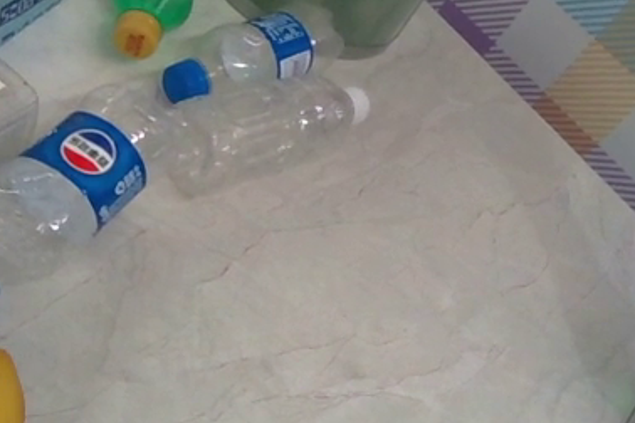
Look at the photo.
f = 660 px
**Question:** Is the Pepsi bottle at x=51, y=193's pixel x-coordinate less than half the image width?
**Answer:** yes

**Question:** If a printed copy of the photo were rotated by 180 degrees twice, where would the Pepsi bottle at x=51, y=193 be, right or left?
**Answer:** left

